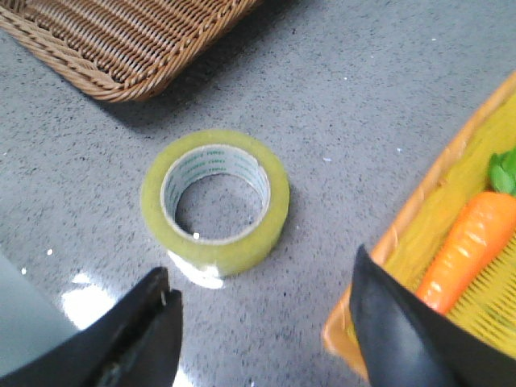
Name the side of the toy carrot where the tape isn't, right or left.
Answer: right
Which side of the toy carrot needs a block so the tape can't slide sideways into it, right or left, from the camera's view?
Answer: left
